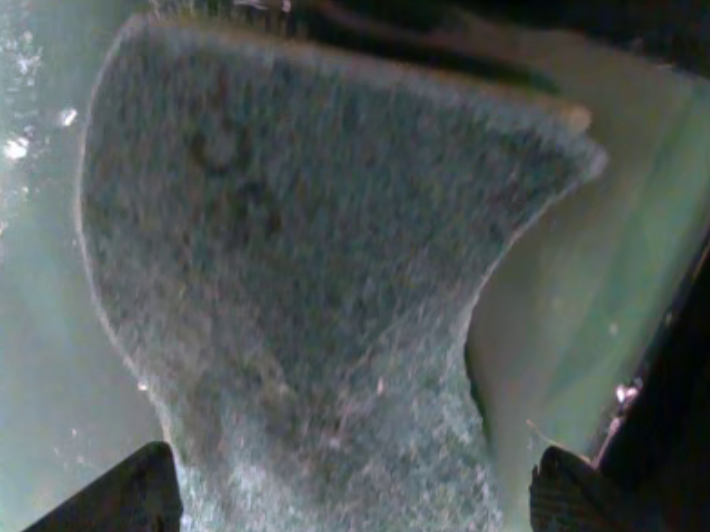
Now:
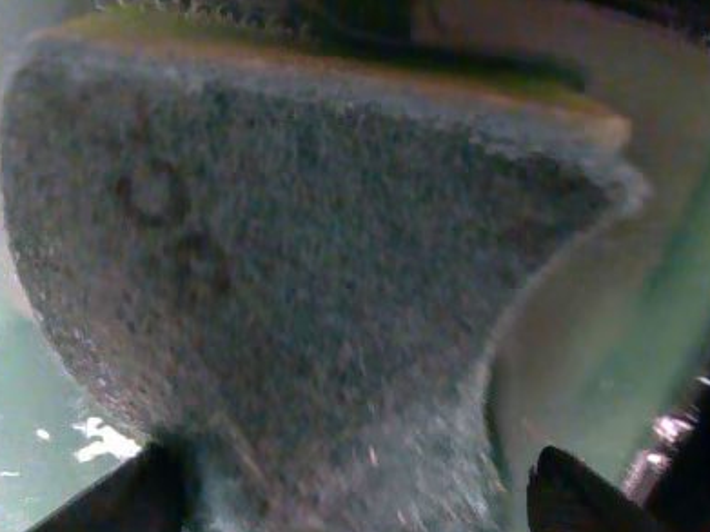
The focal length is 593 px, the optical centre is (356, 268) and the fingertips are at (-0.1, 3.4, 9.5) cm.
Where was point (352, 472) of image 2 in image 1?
[365, 400]
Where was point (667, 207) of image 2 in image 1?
[626, 192]
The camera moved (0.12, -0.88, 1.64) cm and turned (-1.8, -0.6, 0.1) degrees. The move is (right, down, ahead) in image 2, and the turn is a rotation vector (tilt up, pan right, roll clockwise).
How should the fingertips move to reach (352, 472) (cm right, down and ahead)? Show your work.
In image 1: (365, 400)
Lens distortion: small
Corrected for the turn = (365, 400) rotated by (1.8, 0.6, -0.1) degrees = (371, 381)
Shift in y = 381 − 472 = -91 px
Pixels from centre = 381 − 268 = 113 px
Depth = (focal length × move down − pixels from centre × move ahead) / shift = (593 × (-0.88) − 113 × 1.64) / (-91) = (-521.84 − 185.32) / (-91) = -707.16 / (-91) = 7.8 cm
Right of the camera = (x − centre x) × depth / focal length = (352 − 356) × 7.8 / 593 = -0.1 cm
Down from the camera = (y − centre y) × depth / focal length = (472 − 268) × 7.8 / 593 = 2.7 cm
Offset = (right, down, depth) − fingertips = (-0.1, 2.7, 7.8) − (-0.1, 3.4, 9.5) = (0.0, -0.7, -1.7) cm
Between the fingers? maybe
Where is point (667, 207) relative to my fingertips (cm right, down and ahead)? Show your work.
In image 1: (626, 192)
Lens distortion: small
Corrected for the turn = (626, 192) rotated by (1.8, 0.6, -0.1) degrees = (635, 172)
Shift in y = 172 − 207 = -35 px
Pixels from centre = 172 − 268 = -96 px
Depth = (focal length × move down − pixels from centre × move ahead) / shift = (593 × (-0.88) − (-96) × 1.64) / (-35) = (-521.84 − (-157.44)) / (-35) = -364.4 / (-35) = 10.4 cm
Right of the camera = (x − centre x) × depth / focal length = (667 − 356) × 10.4 / 593 = 5.5 cm
Down from the camera = (y − centre y) × depth / focal length = (207 − 268) × 10.4 / 593 = -1.1 cm
Offset = (right, down, depth) − fingertips = (5.5, -1.1, 10.4) − (-0.1, 3.4, 9.5) = (5.6, -4.5, 0.9) cm
Between the fingers? no
